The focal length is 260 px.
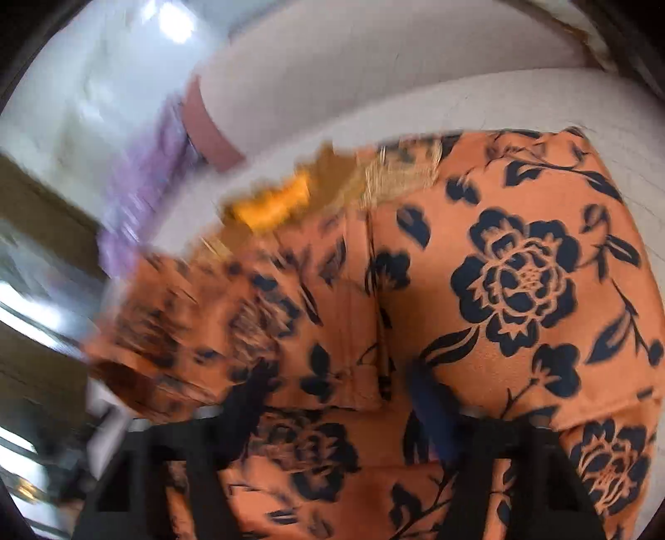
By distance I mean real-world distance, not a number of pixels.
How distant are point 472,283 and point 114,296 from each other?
0.748 meters

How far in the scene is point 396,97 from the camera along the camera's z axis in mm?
257

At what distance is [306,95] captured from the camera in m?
0.270

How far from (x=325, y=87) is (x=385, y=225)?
248mm

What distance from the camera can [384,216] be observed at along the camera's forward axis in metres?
0.162

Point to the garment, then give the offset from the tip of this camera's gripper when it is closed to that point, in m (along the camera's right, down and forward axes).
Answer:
(498, 291), offset (0.081, -0.036, -0.018)

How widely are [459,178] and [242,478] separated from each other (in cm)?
23.7

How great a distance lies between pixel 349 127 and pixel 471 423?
12.62 inches

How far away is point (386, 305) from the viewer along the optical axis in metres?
0.141

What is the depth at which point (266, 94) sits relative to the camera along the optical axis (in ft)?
0.892

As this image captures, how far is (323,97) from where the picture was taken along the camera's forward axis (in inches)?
10.66

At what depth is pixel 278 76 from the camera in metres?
0.250

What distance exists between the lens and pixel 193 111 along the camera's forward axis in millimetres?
302

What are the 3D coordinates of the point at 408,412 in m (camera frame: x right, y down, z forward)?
(0.035, 0.059, 0.112)

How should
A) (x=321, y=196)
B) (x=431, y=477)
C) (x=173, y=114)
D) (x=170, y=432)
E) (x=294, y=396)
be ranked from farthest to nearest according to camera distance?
(x=173, y=114) > (x=321, y=196) > (x=294, y=396) > (x=431, y=477) > (x=170, y=432)

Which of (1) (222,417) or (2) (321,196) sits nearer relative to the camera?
(1) (222,417)

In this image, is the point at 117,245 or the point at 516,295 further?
the point at 117,245

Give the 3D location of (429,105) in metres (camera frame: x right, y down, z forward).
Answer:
(0.107, -0.209, 0.221)
